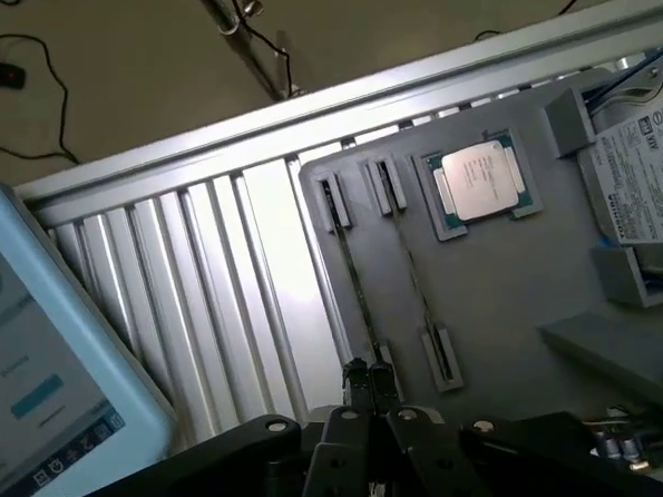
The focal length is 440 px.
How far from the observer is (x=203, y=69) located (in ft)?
3.825

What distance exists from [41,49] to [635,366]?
1523mm

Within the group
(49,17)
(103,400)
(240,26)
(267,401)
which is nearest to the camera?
(103,400)

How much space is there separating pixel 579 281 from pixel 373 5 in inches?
41.80

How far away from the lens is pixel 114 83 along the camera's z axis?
1.190 meters

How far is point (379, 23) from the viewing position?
1110 millimetres

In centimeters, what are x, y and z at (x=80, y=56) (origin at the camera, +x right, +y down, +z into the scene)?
(-69.4, -53.2, 120.2)

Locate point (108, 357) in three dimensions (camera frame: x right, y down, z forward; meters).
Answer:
(-0.136, 0.066, 0.265)

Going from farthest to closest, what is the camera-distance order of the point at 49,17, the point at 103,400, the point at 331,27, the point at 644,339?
the point at 49,17 > the point at 331,27 > the point at 103,400 > the point at 644,339

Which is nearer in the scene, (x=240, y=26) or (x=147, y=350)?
(x=147, y=350)

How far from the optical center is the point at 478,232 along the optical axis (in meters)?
0.274

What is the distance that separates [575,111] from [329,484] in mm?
240

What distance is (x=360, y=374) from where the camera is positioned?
0.143 meters

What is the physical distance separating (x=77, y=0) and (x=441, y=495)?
60.28 inches

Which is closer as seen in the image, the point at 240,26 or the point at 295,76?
the point at 240,26

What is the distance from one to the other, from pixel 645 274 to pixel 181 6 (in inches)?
50.92

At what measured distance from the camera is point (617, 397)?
10.42 inches

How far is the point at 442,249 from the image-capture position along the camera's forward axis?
0.276 metres

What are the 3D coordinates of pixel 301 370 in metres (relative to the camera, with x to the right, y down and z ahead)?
(-0.020, 0.082, 0.293)

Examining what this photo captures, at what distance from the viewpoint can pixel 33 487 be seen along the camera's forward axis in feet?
0.894

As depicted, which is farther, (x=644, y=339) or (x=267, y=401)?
(x=267, y=401)

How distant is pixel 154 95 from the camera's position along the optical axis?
1.178 meters

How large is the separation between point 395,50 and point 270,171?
0.944 m
